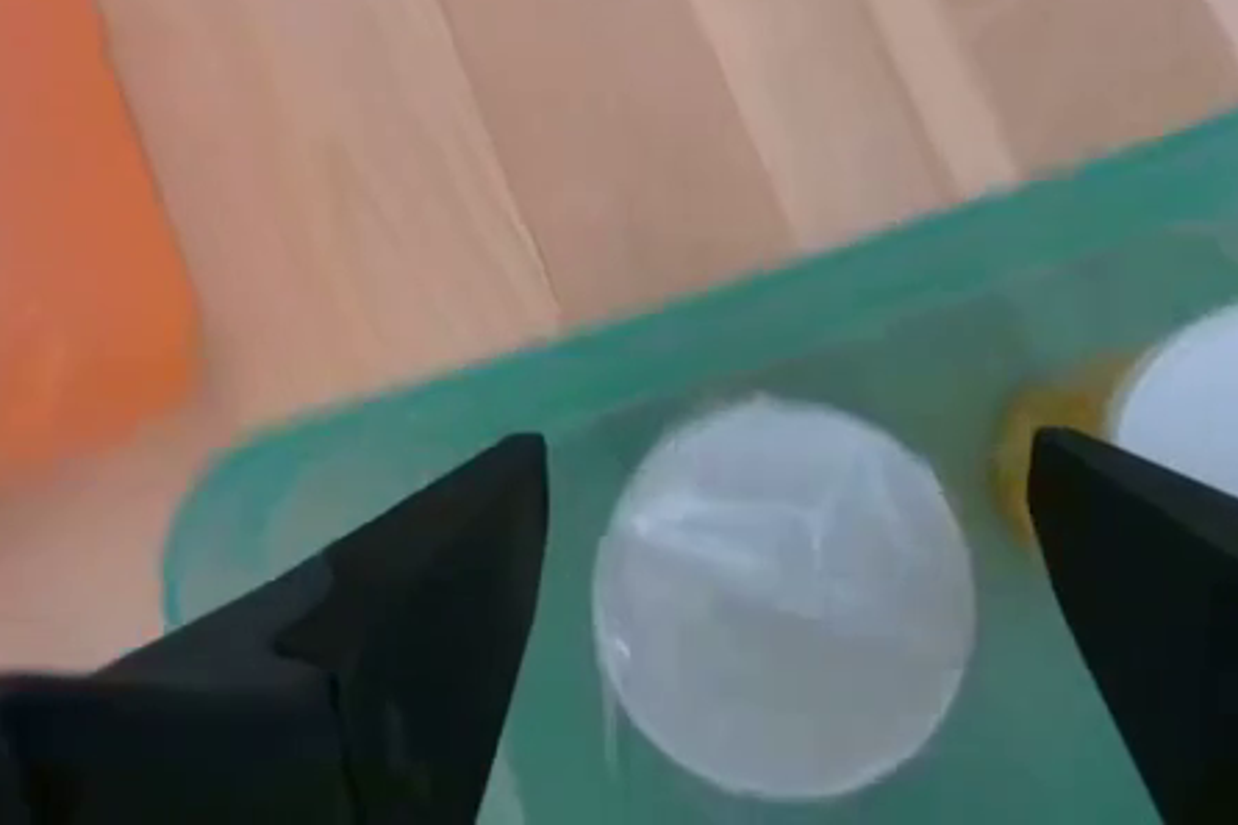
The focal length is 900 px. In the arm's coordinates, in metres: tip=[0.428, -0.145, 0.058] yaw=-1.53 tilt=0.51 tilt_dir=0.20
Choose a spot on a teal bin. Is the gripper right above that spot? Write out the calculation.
Teal bin: at (662, 331)
Spot straight below the gripper: (803, 481)
Error right in the picture: about -0.026 m
Error up in the picture: about 0.027 m
Picture right, in the arm's axes = (cos(yaw), sin(yaw)) = (cos(-1.53), sin(-1.53)) = (0.041, -0.999)
Picture up, in the arm's axes = (-sin(yaw), cos(yaw)) = (0.999, 0.041)
Move = error right * picture right + error up * picture up = -0.026 * (0.041, -0.999) + 0.027 * (0.999, 0.041) = (0.026, 0.027) m
Goal = tip + move = (0.428, -0.145) + (0.026, 0.027) = (0.454, -0.118) m
Length of the move = sqrt(0.026^2 + 0.027^2) = 0.037 m
Lined up (within 0.02 m)? 0.037 >= 0.02, so no
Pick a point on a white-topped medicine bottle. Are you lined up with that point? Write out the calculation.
White-topped medicine bottle: at (784, 604)
Spot straight below the gripper: (803, 481)
Error right in the picture: about -0.002 m
Error up in the picture: about -0.013 m
Picture right, in the arm's axes = (cos(yaw), sin(yaw)) = (cos(-1.53), sin(-1.53)) = (0.041, -0.999)
Picture up, in the arm's axes = (-sin(yaw), cos(yaw)) = (0.999, 0.041)
Move = error right * picture right + error up * picture up = -0.002 * (0.041, -0.999) + (-0.013) * (0.999, 0.041) = (-0.013, 0.001) m
Goal = tip + move = (0.428, -0.145) + (-0.013, 0.001) = (0.415, -0.144) m
Length of the move = sqrt((-0.013)^2 + 0.001^2) = 0.013 m
Lined up (within 0.02 m)? 0.013 < 0.02, so yes
